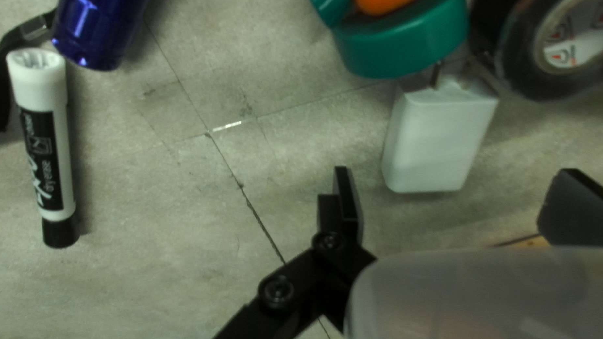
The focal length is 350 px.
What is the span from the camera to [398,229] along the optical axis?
0.783 feet

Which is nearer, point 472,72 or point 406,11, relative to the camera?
point 406,11

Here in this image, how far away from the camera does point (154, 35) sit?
14.3 cm

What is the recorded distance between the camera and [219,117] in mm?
170

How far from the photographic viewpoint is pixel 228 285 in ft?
0.897

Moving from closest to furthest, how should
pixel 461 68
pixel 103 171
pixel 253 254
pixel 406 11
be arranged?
pixel 406 11 → pixel 461 68 → pixel 103 171 → pixel 253 254

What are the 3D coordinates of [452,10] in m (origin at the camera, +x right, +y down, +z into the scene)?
(0.052, -0.055, 0.121)

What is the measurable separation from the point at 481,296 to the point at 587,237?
87 mm

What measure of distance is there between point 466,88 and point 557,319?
0.358 ft

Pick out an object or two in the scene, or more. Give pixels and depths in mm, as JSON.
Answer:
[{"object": "black tape roll", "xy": [562, 47], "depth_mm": 127}]

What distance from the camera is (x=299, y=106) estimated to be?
0.556 feet

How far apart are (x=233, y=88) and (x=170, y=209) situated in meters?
0.093

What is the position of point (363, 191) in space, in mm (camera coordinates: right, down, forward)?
(38, 14, 212)

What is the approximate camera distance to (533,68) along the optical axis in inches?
5.10

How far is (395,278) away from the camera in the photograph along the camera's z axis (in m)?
0.076

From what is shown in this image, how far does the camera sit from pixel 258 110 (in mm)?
169

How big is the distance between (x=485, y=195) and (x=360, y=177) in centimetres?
8.4
